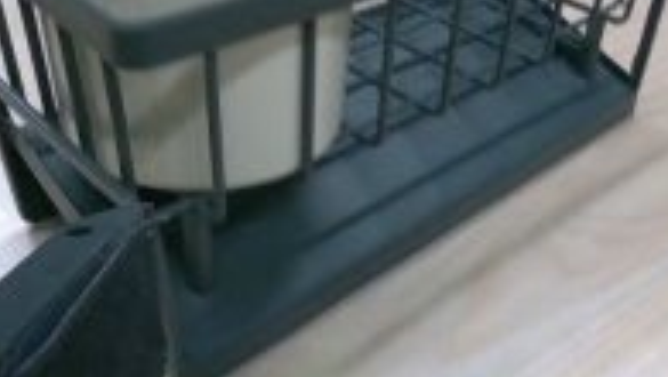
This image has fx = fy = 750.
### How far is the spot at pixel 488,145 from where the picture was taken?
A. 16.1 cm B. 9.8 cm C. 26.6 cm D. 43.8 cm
C

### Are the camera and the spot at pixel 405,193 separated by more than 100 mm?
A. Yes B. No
A

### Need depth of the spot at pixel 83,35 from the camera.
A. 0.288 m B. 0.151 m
B

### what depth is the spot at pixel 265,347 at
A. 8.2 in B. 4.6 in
A

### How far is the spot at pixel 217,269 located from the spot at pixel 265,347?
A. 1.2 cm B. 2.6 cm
B

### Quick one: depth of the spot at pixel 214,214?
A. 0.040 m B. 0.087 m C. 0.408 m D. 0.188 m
D

